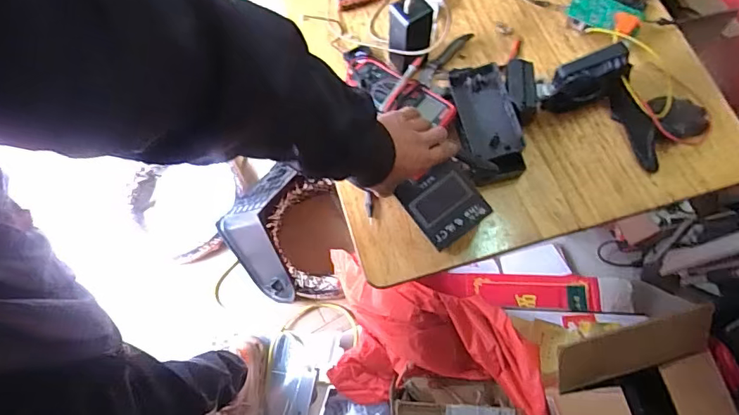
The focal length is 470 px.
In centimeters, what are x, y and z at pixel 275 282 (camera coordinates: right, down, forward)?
(-23.3, 18.6, 117.0)

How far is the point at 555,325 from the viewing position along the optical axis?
3.673ft

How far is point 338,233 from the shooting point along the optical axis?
1.23 m

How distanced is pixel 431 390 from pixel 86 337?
0.79m

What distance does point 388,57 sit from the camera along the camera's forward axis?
2.592 ft

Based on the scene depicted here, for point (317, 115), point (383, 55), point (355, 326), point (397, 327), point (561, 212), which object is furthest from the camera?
point (355, 326)

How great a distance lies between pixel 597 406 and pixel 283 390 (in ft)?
2.28

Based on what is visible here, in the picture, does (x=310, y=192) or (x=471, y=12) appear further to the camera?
(x=310, y=192)

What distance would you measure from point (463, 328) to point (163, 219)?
84.9 centimetres

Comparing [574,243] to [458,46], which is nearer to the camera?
[458,46]

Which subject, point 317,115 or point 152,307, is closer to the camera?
point 317,115

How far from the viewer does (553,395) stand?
859 mm

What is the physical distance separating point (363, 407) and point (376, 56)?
29.85 inches

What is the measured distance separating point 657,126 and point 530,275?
54.5 cm

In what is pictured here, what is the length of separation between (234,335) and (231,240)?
242 millimetres

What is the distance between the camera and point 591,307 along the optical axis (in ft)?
3.77

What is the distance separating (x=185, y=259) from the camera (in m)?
1.25

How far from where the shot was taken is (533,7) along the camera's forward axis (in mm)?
844

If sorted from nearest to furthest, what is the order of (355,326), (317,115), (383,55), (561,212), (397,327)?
(317,115) < (561,212) < (383,55) < (397,327) < (355,326)

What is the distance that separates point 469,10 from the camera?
2.811 feet

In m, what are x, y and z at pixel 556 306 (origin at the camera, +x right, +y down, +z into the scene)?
(0.453, 0.240, 1.142)

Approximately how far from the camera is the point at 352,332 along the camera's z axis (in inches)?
46.99

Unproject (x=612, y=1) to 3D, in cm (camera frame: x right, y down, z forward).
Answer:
(41.9, -35.4, 81.1)
